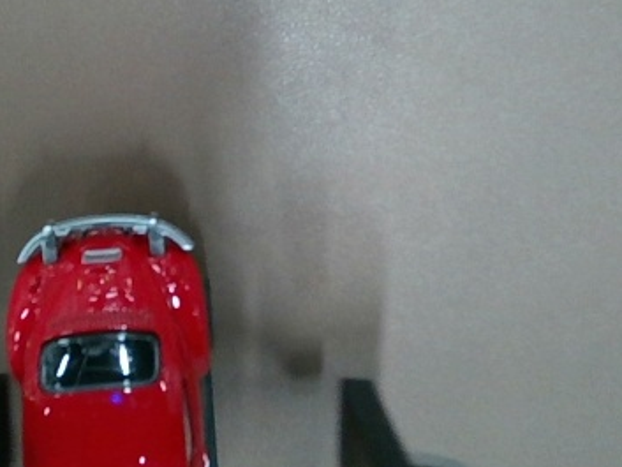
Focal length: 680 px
**Question:** gripper has to go left to reach the toy @ column 113, row 411?
**Answer:** yes

